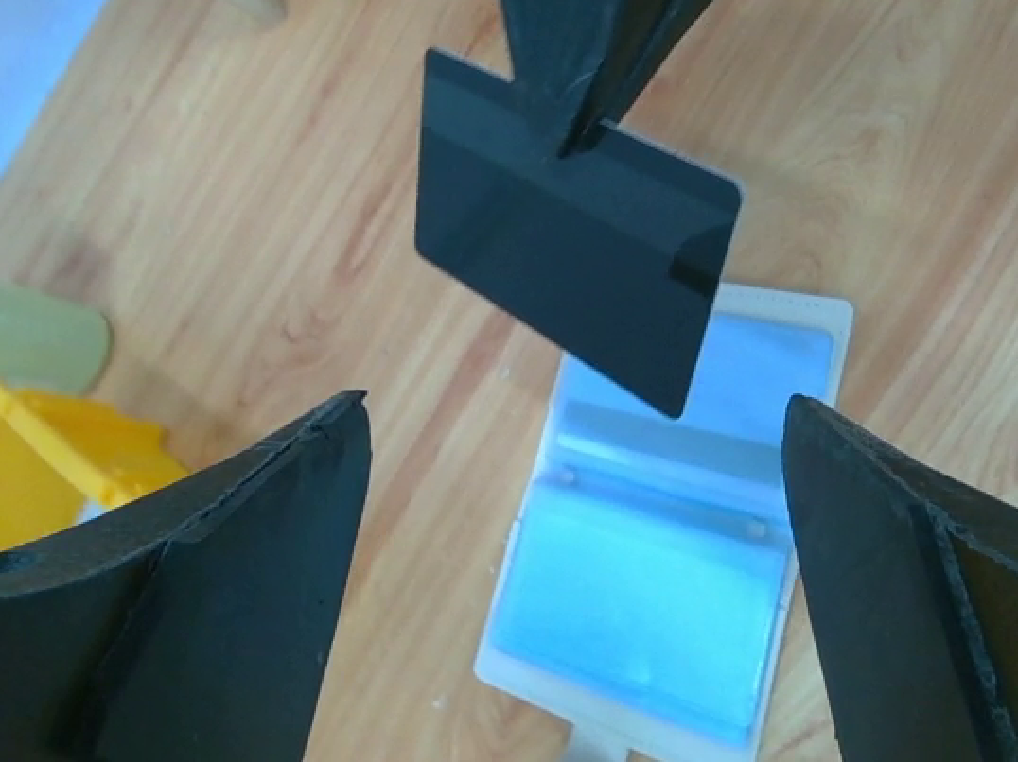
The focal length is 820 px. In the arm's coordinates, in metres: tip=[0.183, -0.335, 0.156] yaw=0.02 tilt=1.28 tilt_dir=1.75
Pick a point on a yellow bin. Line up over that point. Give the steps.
Yellow bin: at (8, 464)
Going straight down, the gripper lands at: (781, 504)
Error right in the image ≈ -0.345 m
Error up in the image ≈ 0.029 m
Image right, in the arm's axes = (cos(yaw), sin(yaw)) = (cos(0.02), sin(0.02)) = (1.000, 0.020)
Image up, in the arm's axes = (-sin(yaw), cos(yaw)) = (-0.020, 1.000)
Move = error right × image right + error up × image up = -0.345 × (1.000, 0.020) + 0.029 × (-0.020, 1.000) = (-0.346, 0.022) m
New position = tip + move = (0.183, -0.335) + (-0.346, 0.022) = (-0.163, -0.313) m
Length of the move = √((-0.346)² + 0.022²) = 0.347 m
Lined up to begin with (within 0.02 m)? 0.347 ≥ 0.02, so no
